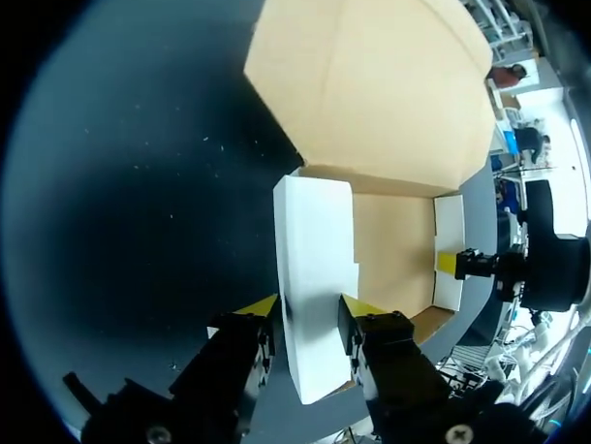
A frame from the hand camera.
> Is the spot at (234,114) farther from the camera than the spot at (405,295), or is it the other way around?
The spot at (405,295).
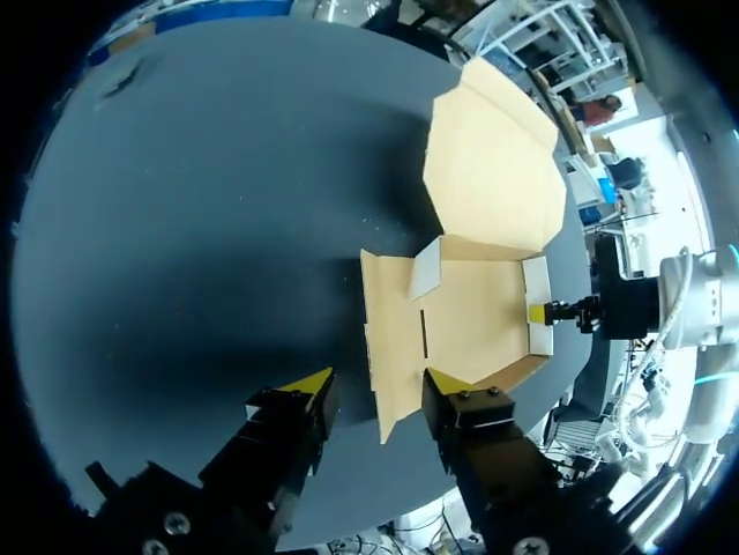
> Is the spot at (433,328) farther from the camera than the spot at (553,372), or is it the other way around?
The spot at (553,372).
